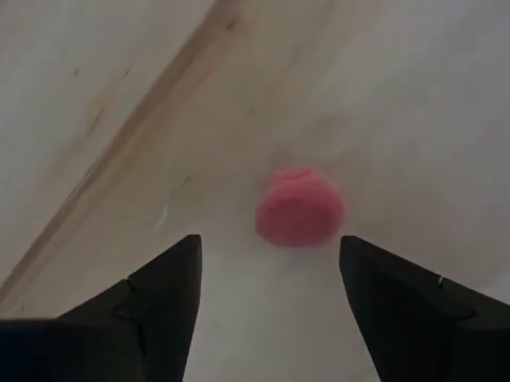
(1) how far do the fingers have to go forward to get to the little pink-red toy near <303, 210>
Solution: about 1.1 centimeters
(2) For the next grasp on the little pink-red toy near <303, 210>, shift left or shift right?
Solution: right
